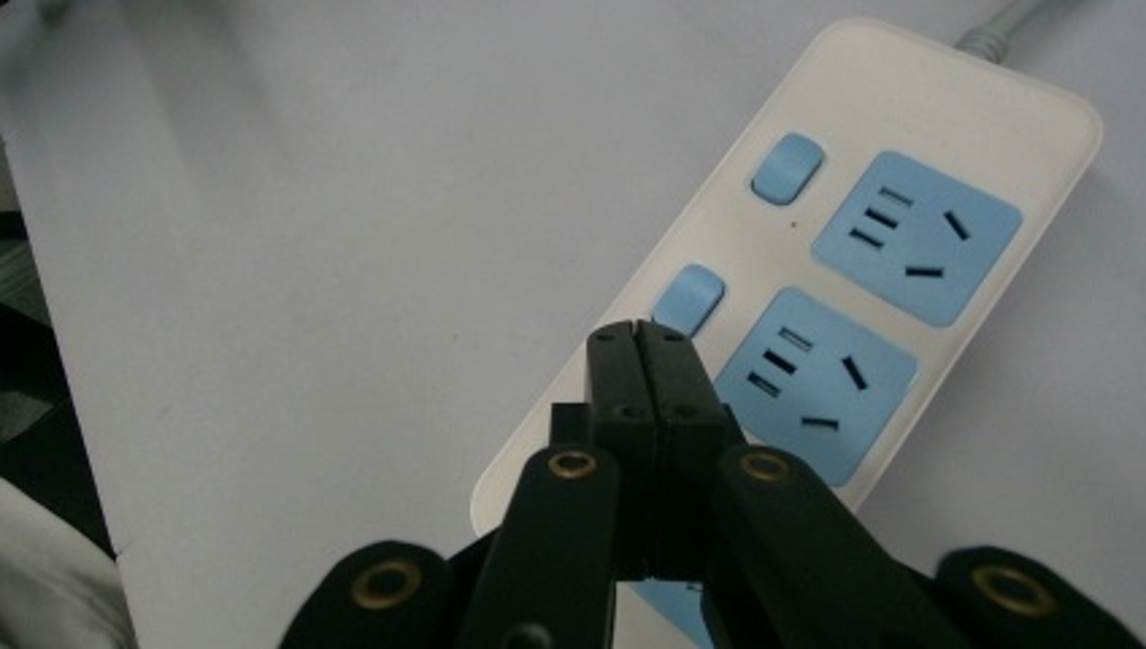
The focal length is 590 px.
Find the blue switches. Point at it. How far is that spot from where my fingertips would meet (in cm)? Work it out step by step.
Where the fingertips would meet: pixel (618, 358), depth ≈ 11.2 cm
Blue switches: pixel (787, 166), depth ≈ 14.3 cm
Forward = object depth − fingertip depth = 14.3 − 11.2 = 3.1 cm
Right of the fingertips ≈ 4.4 cm
Down from the fingertips ≈ -4.5 cm
Distance = √(forward² + right² + down²) = √(3.1² + 4.4² + (-4.5)²) = 7.0 cm
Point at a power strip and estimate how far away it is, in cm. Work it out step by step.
Location: (866, 255)
Opposite edges: (740, 137), (983, 319)
Apparent size = √((983 − 740)² + (319 − 137)²) = 304 px
Real size ≈ 6.9 cm
Distance from the camera = focal length × real size ÷ apparent size = 590 × 6.9 ÷ 304 = 13.4 cm
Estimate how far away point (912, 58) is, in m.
0.146
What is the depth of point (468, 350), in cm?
18.2
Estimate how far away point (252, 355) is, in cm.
20.1
